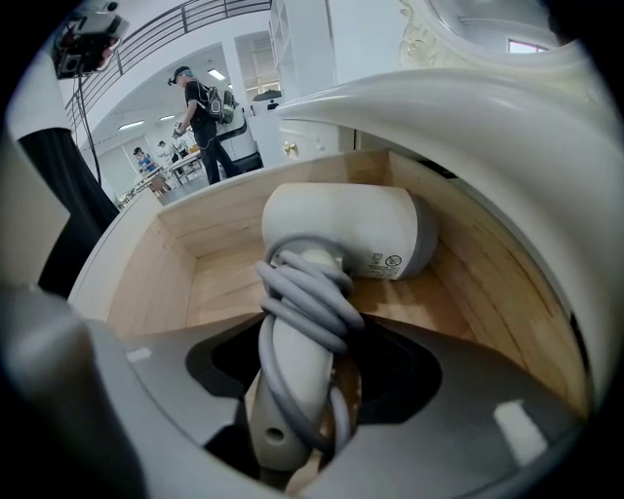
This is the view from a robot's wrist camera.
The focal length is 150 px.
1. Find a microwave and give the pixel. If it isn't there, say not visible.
not visible
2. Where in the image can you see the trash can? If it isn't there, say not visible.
not visible
